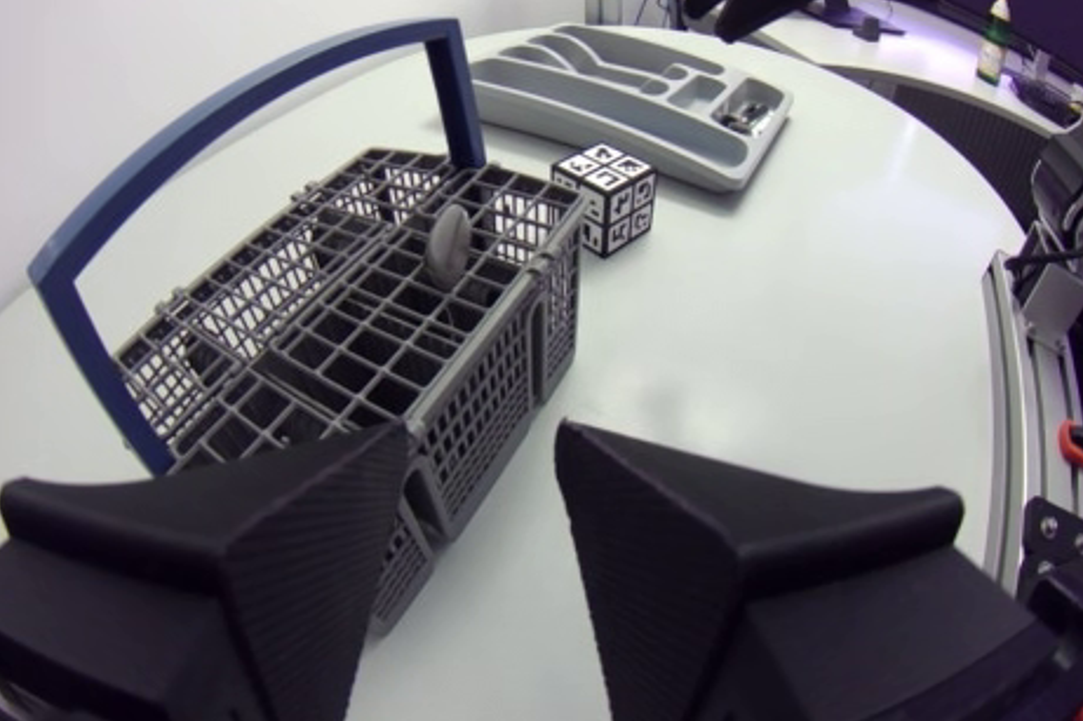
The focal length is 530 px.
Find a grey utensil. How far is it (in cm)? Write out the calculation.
Location: (452, 236)
Opposite edges: (442, 284), (454, 205)
Span in the image = √((454 - 442)² + (284 - 205)²) = 80 px
Physical span ≈ 3.2 cm
Depth = focal length × physical span / span in the image = 530 × 3.2 / 80 = 21.2 cm
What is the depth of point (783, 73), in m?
0.703
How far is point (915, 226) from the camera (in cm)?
40.4
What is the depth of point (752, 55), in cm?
76.7
